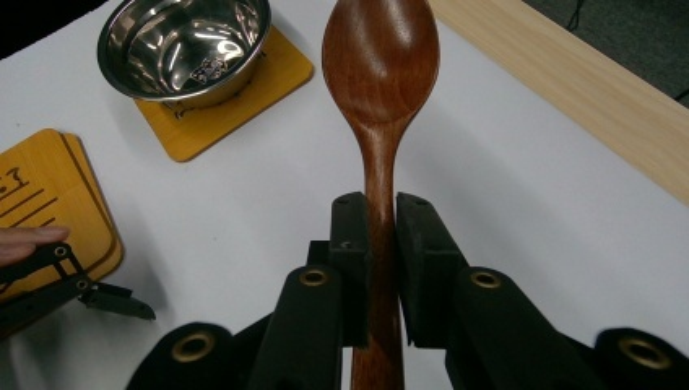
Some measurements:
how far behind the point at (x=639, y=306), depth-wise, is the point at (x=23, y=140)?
about 0.096 m
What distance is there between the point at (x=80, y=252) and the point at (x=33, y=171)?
about 0.093 m
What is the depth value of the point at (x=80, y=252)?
about 0.252 m
